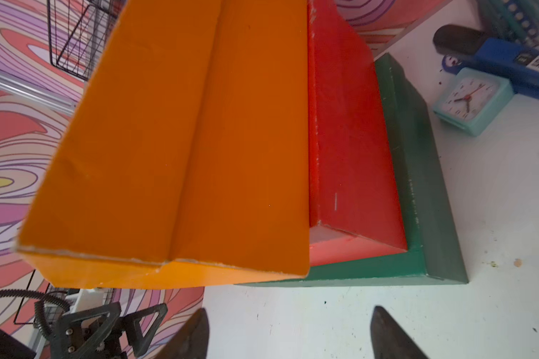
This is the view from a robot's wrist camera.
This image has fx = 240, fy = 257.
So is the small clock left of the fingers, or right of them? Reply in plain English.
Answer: Right, no doubt.
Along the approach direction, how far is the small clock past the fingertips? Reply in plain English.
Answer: About 24.7 cm along the axis.
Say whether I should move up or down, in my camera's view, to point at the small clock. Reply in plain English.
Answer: That's a move up.
